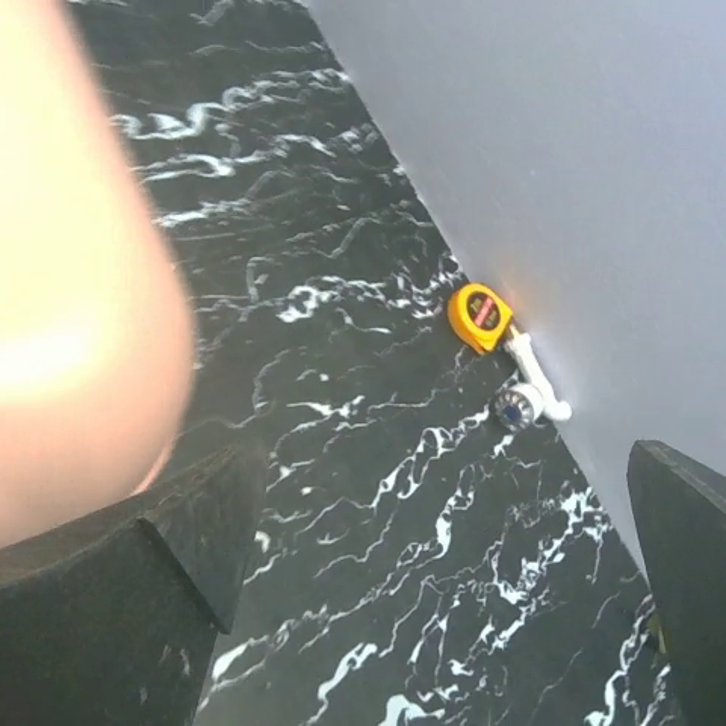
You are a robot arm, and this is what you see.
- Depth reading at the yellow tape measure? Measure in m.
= 0.615
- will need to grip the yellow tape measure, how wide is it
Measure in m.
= 0.056
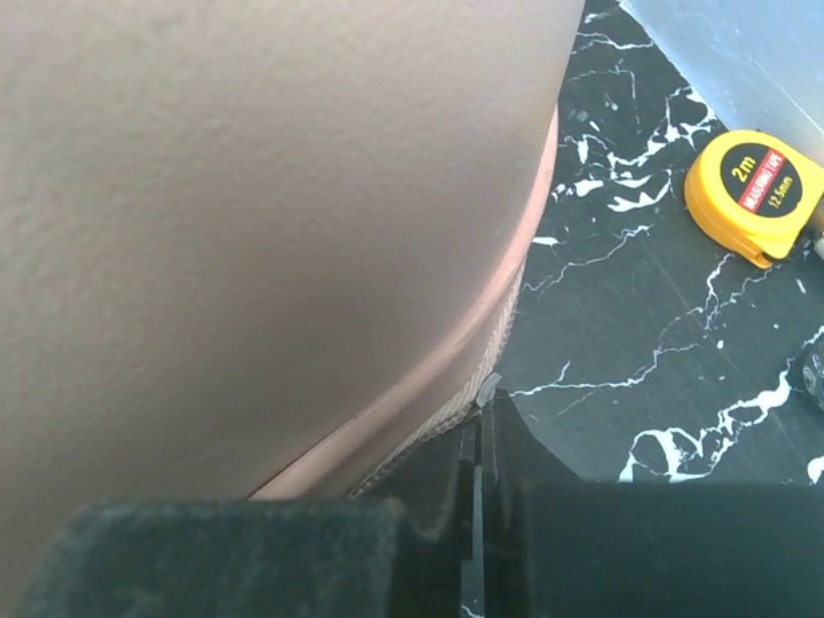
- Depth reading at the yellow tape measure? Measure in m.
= 0.259
